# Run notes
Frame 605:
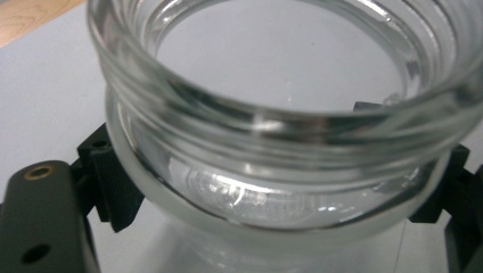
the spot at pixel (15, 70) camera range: 177 mm.
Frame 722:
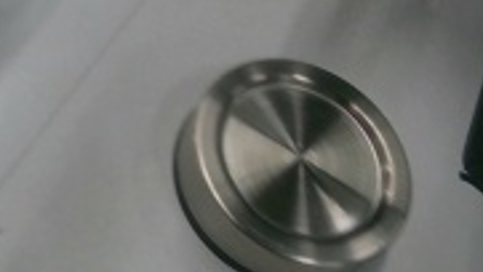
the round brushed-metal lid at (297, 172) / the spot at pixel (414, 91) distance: 85 mm.
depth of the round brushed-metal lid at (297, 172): 182 mm.
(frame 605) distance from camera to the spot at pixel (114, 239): 120 mm.
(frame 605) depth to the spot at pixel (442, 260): 120 mm.
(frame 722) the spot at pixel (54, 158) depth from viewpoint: 174 mm.
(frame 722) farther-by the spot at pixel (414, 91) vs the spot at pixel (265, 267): 71 mm.
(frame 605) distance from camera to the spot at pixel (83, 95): 167 mm.
